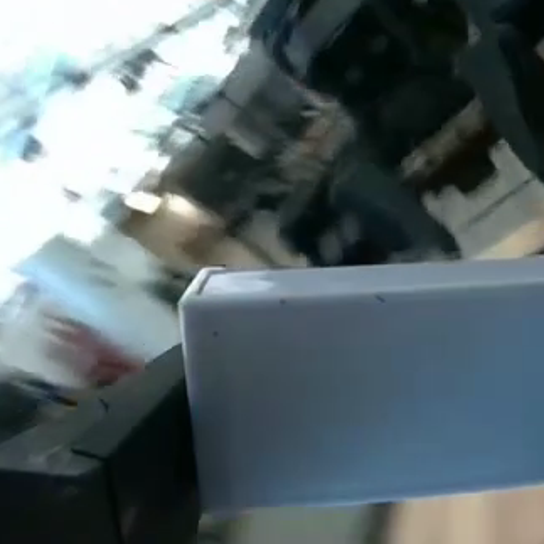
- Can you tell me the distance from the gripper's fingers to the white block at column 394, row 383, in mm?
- 34 mm
